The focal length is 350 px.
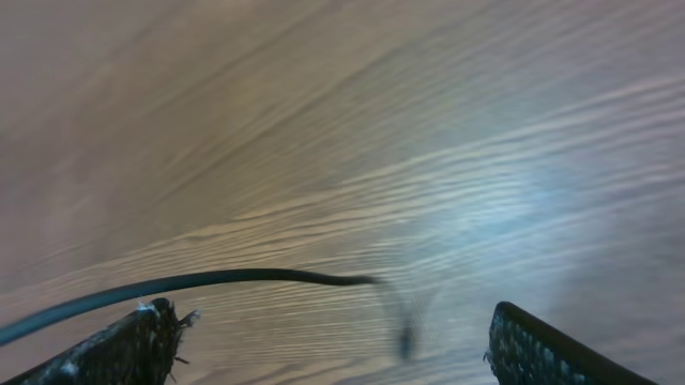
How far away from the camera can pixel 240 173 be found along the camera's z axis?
16.37 inches

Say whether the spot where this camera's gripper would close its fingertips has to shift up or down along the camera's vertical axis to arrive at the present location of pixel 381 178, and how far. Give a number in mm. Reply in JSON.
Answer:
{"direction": "up", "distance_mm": 47}

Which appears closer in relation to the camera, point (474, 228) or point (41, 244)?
point (474, 228)

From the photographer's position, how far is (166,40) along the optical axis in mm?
545

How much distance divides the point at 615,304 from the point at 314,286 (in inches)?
9.40

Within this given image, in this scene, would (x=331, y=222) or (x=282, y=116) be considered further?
(x=282, y=116)

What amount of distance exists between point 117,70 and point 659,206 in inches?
29.20

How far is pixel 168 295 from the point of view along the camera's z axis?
438 mm

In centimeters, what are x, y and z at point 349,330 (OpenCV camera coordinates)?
(0.9, 12.8, 31.7)

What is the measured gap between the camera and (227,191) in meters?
0.42

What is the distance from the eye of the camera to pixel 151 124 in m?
0.52

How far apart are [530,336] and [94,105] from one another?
746 mm

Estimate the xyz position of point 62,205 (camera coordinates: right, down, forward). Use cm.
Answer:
(-48.8, 2.7, 60.7)

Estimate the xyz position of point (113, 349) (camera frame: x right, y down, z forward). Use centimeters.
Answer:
(-4.4, 3.1, 6.7)

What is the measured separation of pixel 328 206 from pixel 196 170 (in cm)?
20.9

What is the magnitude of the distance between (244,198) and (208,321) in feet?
0.48

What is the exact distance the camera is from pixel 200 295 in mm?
412

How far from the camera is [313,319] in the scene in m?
0.34

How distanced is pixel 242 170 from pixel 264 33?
179 mm

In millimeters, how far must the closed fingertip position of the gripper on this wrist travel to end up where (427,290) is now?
215

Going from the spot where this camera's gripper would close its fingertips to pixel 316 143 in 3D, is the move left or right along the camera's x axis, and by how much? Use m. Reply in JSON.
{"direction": "left", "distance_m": 0.025}

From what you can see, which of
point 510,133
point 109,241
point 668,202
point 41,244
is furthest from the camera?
point 41,244

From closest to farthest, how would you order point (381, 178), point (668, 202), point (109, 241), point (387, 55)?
point (668, 202) < point (381, 178) < point (387, 55) < point (109, 241)

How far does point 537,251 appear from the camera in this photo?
258mm

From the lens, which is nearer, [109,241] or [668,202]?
[668,202]

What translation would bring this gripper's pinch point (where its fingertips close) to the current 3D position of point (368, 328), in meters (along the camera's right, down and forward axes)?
(0.026, 0.088, 0.214)

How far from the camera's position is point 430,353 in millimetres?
281
